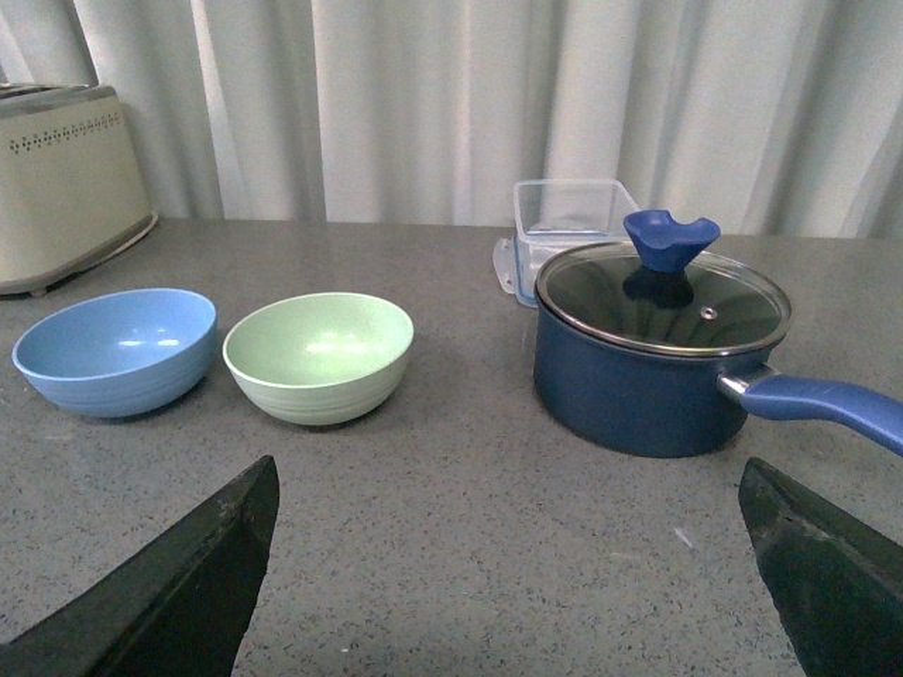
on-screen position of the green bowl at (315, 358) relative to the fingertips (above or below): above
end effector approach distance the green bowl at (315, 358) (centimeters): 31.5
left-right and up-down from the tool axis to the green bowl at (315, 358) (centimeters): left by 12.1; down by 17.0
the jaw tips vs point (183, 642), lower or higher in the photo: higher
